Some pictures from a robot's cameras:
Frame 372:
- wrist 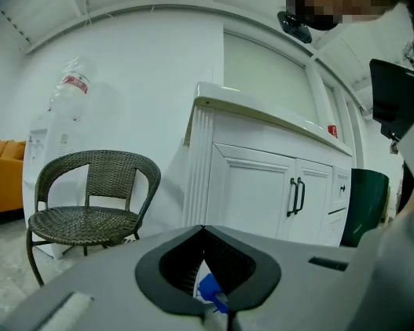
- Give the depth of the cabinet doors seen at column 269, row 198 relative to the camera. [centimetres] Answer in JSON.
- {"result_cm": 32}
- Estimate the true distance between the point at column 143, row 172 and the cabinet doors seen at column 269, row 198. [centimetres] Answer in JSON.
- {"result_cm": 57}
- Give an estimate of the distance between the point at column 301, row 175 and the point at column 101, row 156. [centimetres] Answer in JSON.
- {"result_cm": 96}
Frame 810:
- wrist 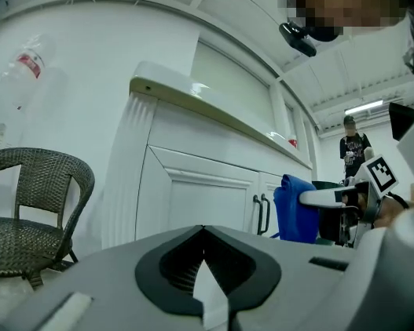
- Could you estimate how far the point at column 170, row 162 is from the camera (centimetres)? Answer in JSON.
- {"result_cm": 20}
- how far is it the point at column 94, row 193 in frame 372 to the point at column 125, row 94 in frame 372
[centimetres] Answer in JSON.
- {"result_cm": 73}
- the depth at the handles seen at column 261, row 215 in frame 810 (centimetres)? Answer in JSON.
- {"result_cm": 29}
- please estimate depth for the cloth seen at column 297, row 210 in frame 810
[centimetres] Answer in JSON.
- {"result_cm": 18}
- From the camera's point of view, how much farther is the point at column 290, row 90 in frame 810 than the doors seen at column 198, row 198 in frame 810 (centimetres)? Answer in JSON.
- {"result_cm": 179}
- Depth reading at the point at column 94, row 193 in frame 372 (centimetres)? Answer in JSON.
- {"result_cm": 49}
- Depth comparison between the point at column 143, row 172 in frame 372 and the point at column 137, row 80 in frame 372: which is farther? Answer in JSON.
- {"result": "point at column 137, row 80 in frame 372"}
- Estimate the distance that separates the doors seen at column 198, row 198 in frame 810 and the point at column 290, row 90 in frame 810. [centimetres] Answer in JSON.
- {"result_cm": 305}
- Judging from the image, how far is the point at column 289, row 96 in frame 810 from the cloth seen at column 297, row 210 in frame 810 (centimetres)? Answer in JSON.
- {"result_cm": 291}
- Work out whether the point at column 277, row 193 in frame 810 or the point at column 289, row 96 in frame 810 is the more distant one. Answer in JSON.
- {"result": "point at column 289, row 96 in frame 810"}
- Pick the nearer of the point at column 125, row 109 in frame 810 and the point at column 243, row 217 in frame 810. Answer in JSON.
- {"result": "point at column 125, row 109 in frame 810"}
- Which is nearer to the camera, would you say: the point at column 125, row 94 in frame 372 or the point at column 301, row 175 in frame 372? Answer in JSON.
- {"result": "point at column 301, row 175 in frame 372"}
